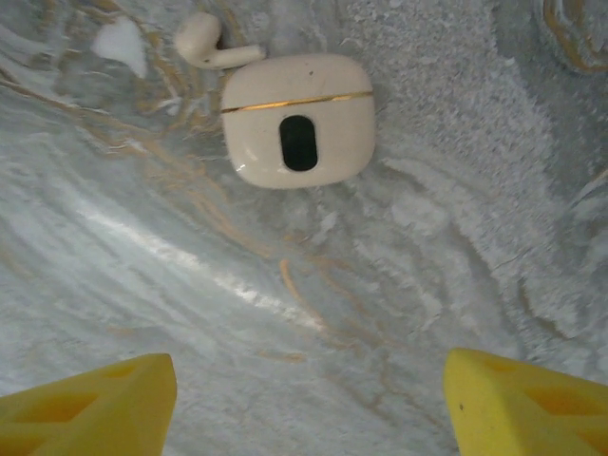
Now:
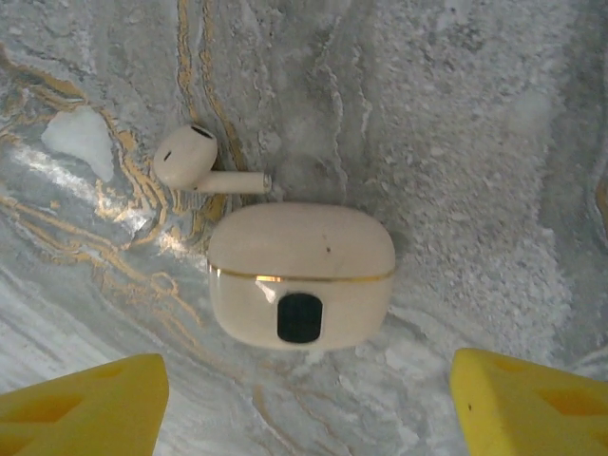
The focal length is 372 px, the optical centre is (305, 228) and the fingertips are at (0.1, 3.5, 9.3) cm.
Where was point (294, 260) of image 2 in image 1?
[285, 87]
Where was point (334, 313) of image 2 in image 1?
[326, 134]
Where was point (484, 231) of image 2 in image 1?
[452, 70]
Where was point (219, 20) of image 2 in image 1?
out of view
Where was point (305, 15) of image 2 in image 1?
out of view
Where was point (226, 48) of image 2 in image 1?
out of view
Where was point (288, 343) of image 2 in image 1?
[295, 172]
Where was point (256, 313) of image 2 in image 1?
[263, 141]
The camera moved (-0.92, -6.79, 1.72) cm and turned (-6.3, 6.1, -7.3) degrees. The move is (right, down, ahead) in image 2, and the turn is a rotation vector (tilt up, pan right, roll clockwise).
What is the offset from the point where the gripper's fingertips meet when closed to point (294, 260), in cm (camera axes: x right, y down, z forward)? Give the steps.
Same point in image 1: (285, 87)
Lens distortion: small
Without the rotation = (285, 87) rotated by (6.3, -6.1, 7.3) degrees = (265, 32)
Parallax in y = 32 - 260 = -228 px
Pixels from centre = 32 - 228 = -196 px
Depth = (focal length * move down - pixels from centre * move ahead) / parallax = (372 * (-6.79) - (-196) * 1.72) / (-228) = (-2525.88 - (-337.12)) / (-228) = -2188.76 / (-228) = 9.6 cm
Right of the camera = (x - centre x) * depth / focal length = (294 - 305) * 9.6 / 372 = -0.3 cm
Down from the camera = (y - centre y) * depth / focal length = (260 - 228) * 9.6 / 372 = 0.8 cm
From the fingertips = (right, down, depth) - fingertips = (-0.3, 0.8, 9.6) - (0.1, 3.5, 9.3) = (-0.4, -2.7, 0.3) cm
Would the fingertips close on that exact spot? no
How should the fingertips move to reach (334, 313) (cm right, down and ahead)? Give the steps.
Same point in image 1: (326, 134)
Lens distortion: small
Without the rotation = (326, 134) rotated by (6.3, -6.1, 7.3) degrees = (301, 90)
Parallax in y = 90 - 313 = -223 px
Pixels from centre = 90 - 228 = -138 px
Depth = (focal length * move down - pixels from centre * move ahead) / parallax = (372 * (-6.79) - (-138) * 1.72) / (-223) = (-2525.88 - (-237.36)) / (-223) = -2288.52 / (-223) = 10.3 cm
Right of the camera = (x - centre x) * depth / focal length = (334 - 305) * 10.3 / 372 = 0.8 cm
Down from the camera = (y - centre y) * depth / focal length = (313 - 228) * 10.3 / 372 = 2.4 cm
From the fingertips = (right, down, depth) - fingertips = (0.8, 2.4, 10.3) - (0.1, 3.5, 9.3) = (0.7, -1.1, 1.0) cm
Would the fingertips close on that exact spot? maybe
